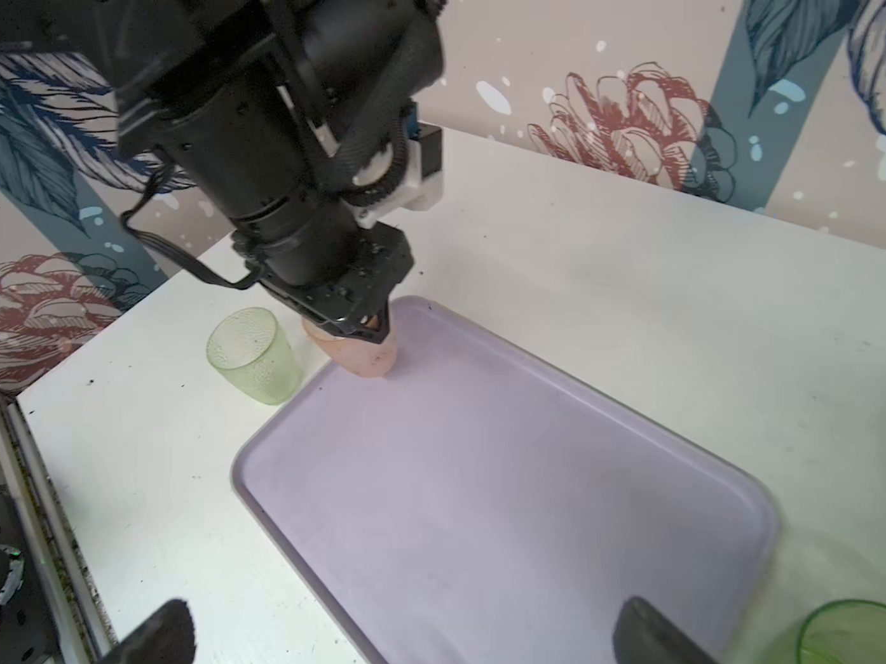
In an upside-down mirrored copy of this picture, flipped only top to bottom, which half holds the pale frosted green dimpled tumbler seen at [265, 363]: left or right? Answer: Left.
If the arm reached for the image centre instead of the pale frosted green dimpled tumbler, which way would it need to shift to reach the pale frosted green dimpled tumbler, right or left? Answer: Left.
